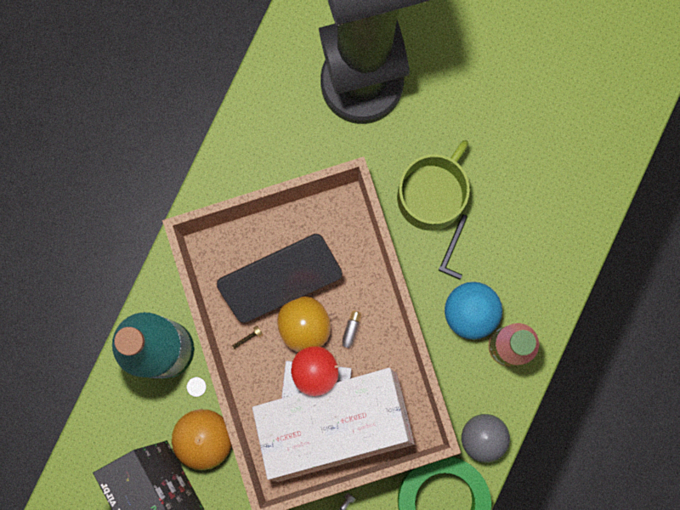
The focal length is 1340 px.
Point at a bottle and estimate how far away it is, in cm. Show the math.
Location: (513, 344)
Edge pixels: (508, 324), (518, 364)
Size in the image = √((518 - 508)² + (364 - 324)²) = 41 px
True size ≈ 4.9 cm
Distance from the camera = focal length × true size / size in the image = 1340 × 4.9 / 41 = 160.1 cm
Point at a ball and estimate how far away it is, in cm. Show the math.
Location: (485, 438)
Edge pixels: (461, 438), (509, 438)
Size in the image = 509 - 461 = 48 px
True size ≈ 6.0 cm
Distance from the camera = focal length × true size / size in the image = 1340 × 6.0 / 48 = 167.5 cm
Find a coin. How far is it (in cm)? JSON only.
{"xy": [196, 387], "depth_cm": 174.7}
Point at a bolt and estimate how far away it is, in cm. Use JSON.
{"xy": [248, 337], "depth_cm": 174.2}
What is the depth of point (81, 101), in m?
2.477
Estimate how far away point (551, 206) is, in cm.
177.1
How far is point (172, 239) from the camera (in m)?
1.648
